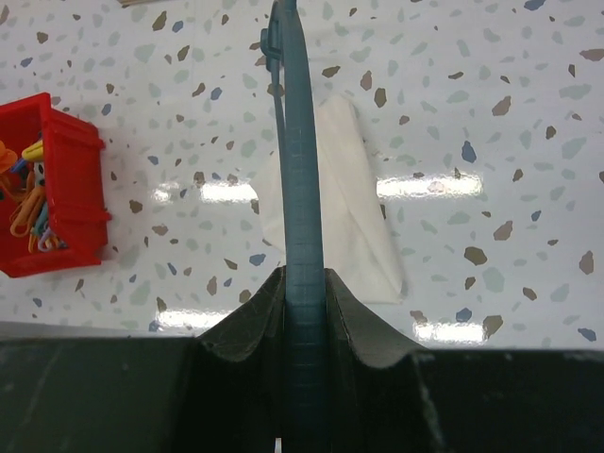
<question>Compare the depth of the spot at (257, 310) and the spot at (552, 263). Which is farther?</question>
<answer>The spot at (552, 263).</answer>
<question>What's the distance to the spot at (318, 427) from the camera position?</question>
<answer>0.095 meters.</answer>
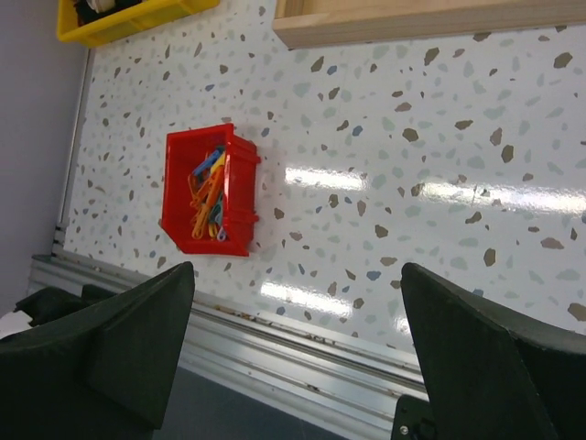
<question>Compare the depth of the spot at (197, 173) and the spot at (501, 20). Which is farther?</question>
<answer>The spot at (197, 173).</answer>
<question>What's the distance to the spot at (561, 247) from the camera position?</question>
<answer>0.380 meters.</answer>
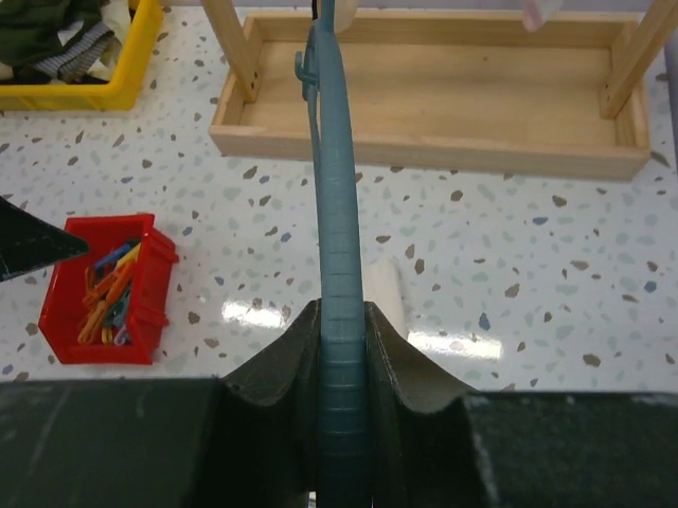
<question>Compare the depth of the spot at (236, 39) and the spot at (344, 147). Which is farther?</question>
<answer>The spot at (236, 39).</answer>
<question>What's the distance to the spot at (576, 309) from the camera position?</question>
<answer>0.494 meters.</answer>
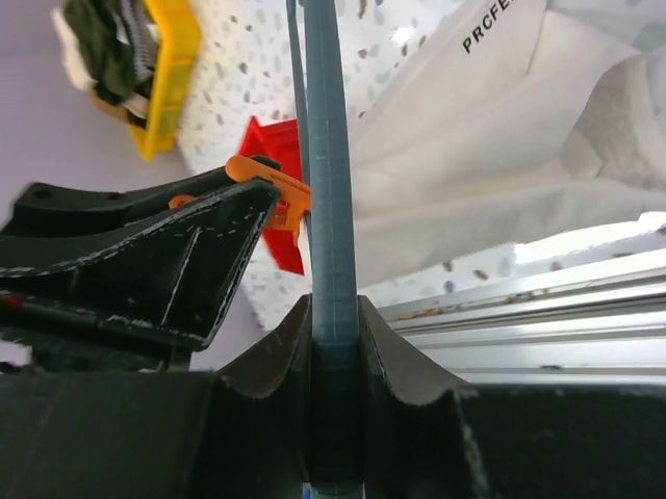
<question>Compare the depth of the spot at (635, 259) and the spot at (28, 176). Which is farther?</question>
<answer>The spot at (28, 176).</answer>
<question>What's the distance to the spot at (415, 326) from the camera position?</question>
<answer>0.468 meters.</answer>
